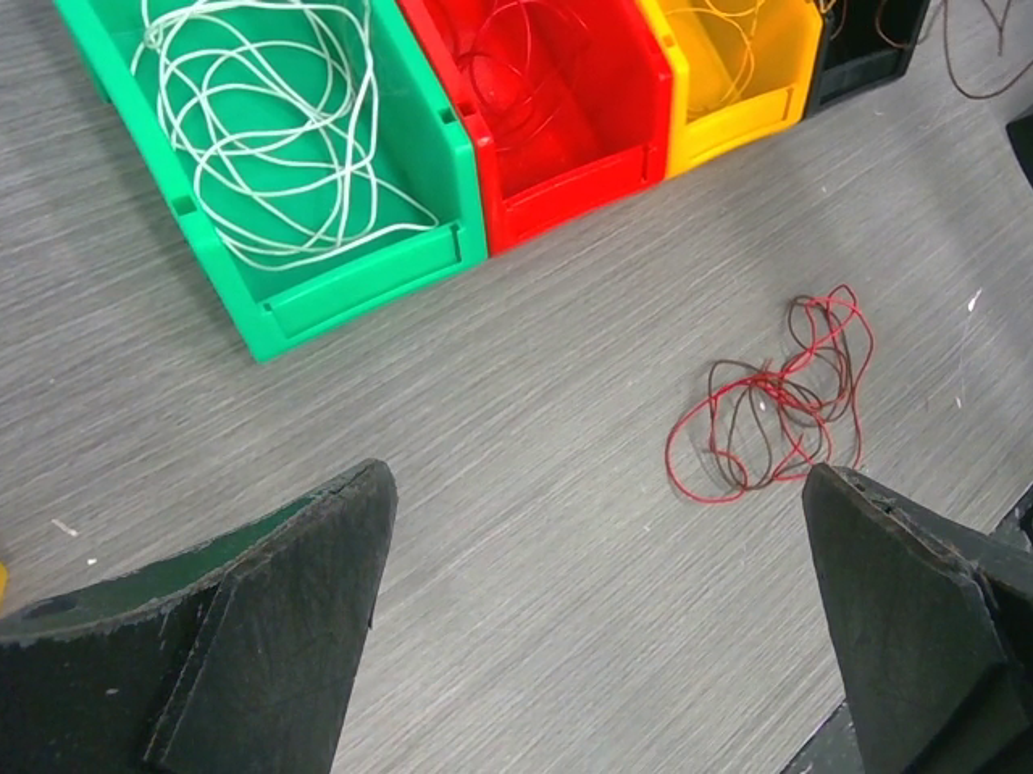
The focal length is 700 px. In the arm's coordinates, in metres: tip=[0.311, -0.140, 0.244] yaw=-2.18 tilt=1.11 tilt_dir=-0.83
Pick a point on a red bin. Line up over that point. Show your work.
Red bin: pixel (549, 65)
Spot straight below the gripper: (428, 502)
Offset right in the image: about 0.054 m
Offset up in the image: about 0.260 m
Image right, in the arm's axes = (cos(yaw), sin(yaw)) = (cos(-2.18), sin(-2.18)) = (-0.572, -0.820)
Image up, in the arm's axes = (-sin(yaw), cos(yaw)) = (0.820, -0.572)
Move = offset right * image right + offset up * image up = 0.054 * (-0.572, -0.820) + 0.260 * (0.820, -0.572) = (0.182, -0.193) m
Target = tip + move = (0.311, -0.140) + (0.182, -0.193) = (0.493, -0.333) m
Distance to move = sqrt(0.182^2 + (-0.193)^2) = 0.265 m
Lined up already (within 0.02 m)? 0.265 >= 0.02, so no
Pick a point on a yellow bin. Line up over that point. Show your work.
Yellow bin: pixel (740, 44)
Spot straight below the gripper: (428, 502)
Offset right in the image: about 0.180 m
Offset up in the image: about 0.301 m
Image right, in the arm's axes = (cos(yaw), sin(yaw)) = (cos(-2.18), sin(-2.18)) = (-0.572, -0.820)
Image up, in the arm's axes = (-sin(yaw), cos(yaw)) = (0.820, -0.572)
Move = offset right * image right + offset up * image up = 0.180 * (-0.572, -0.820) + 0.301 * (0.820, -0.572) = (0.144, -0.320) m
Target = tip + move = (0.311, -0.140) + (0.144, -0.320) = (0.455, -0.460) m
Distance to move = sqrt(0.144^2 + (-0.320)^2) = 0.351 m
Lined up already (within 0.02 m)? 0.351 >= 0.02, so no
